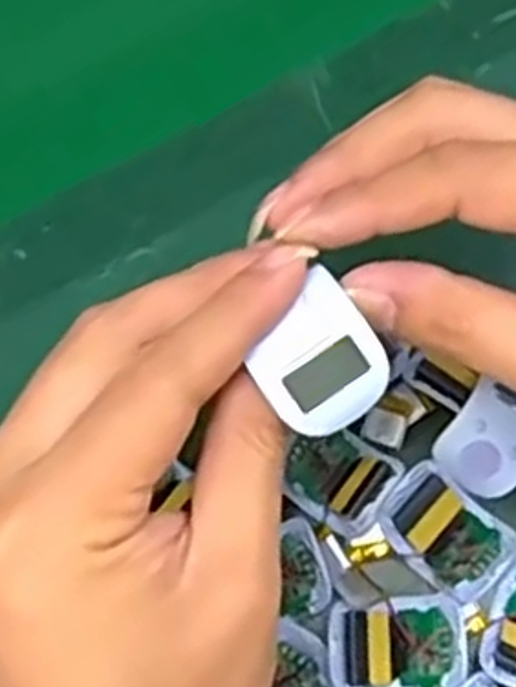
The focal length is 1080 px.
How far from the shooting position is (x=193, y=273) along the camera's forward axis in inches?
10.87

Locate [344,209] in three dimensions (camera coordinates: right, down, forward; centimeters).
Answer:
(2.2, -3.4, 26.8)

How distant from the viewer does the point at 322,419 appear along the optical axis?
0.27 meters

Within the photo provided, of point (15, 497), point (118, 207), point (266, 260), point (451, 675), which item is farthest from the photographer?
point (118, 207)

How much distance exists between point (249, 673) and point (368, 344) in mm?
80

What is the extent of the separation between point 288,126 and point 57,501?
0.23 metres

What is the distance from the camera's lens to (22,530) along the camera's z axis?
0.784 feet

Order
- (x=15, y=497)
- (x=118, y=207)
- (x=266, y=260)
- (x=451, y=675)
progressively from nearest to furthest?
(x=15, y=497), (x=266, y=260), (x=451, y=675), (x=118, y=207)

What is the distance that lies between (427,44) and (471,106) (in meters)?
0.16

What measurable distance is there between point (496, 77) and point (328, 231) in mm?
191

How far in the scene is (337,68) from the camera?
0.43m

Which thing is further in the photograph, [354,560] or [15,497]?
[354,560]

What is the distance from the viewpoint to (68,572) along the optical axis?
23.9 cm

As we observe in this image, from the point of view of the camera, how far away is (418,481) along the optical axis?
0.36 metres

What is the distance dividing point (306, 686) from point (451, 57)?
241 mm

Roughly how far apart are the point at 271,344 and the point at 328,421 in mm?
23

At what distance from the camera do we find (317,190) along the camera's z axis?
27.9cm

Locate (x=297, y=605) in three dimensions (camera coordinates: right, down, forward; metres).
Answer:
(0.013, 0.082, 0.355)

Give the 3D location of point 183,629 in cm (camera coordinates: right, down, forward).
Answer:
(-1.6, 6.2, 24.7)

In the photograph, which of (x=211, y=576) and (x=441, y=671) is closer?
(x=211, y=576)

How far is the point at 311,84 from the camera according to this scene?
428 mm

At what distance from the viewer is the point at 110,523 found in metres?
0.24

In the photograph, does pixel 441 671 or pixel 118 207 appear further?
pixel 118 207
